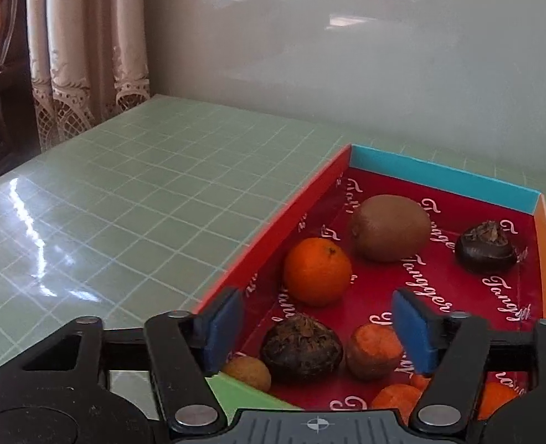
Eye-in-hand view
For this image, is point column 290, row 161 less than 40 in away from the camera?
yes
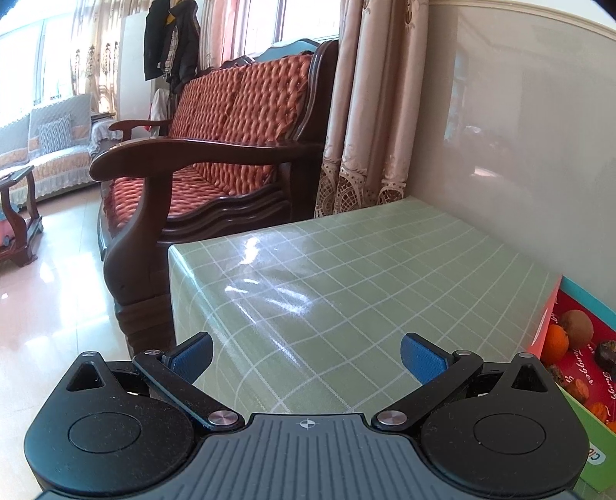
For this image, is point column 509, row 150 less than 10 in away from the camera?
no
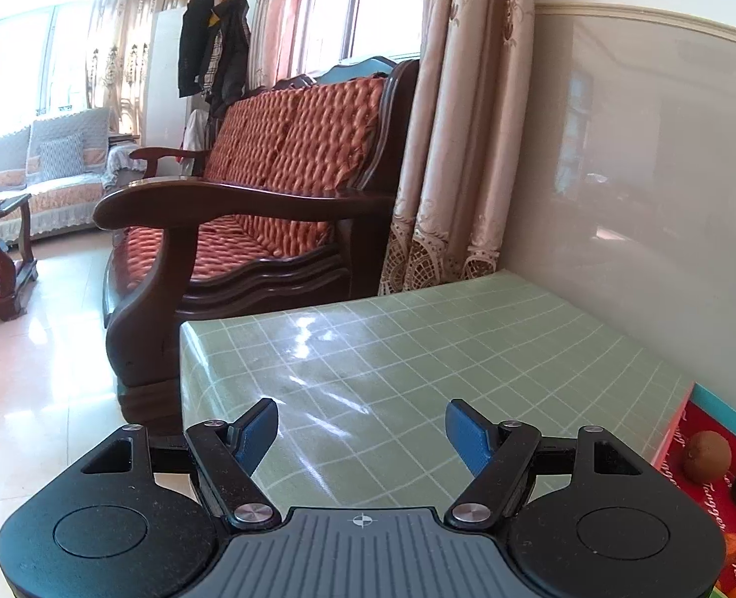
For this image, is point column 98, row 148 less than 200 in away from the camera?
yes
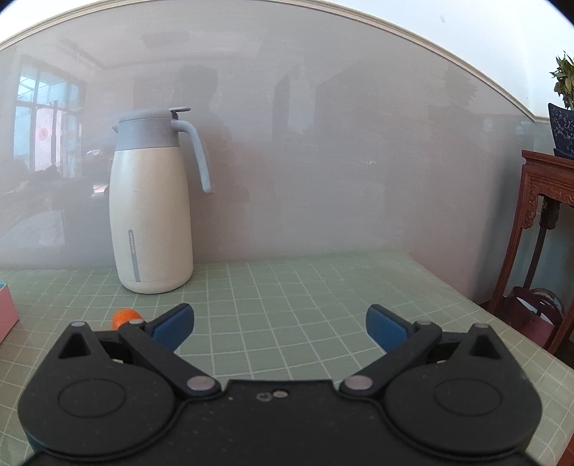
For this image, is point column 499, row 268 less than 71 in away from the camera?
yes
